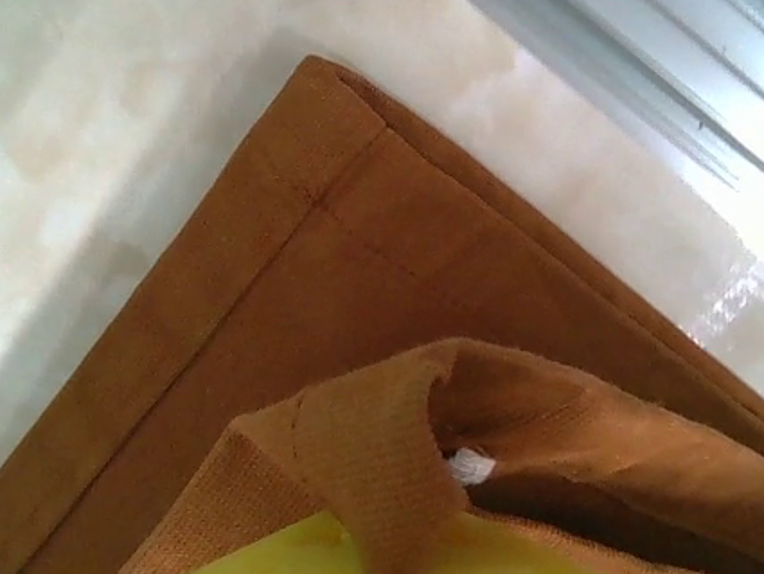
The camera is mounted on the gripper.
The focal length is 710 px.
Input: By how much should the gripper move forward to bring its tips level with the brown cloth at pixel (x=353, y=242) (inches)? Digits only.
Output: 2.2
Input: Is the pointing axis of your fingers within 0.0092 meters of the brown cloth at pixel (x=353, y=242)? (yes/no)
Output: no
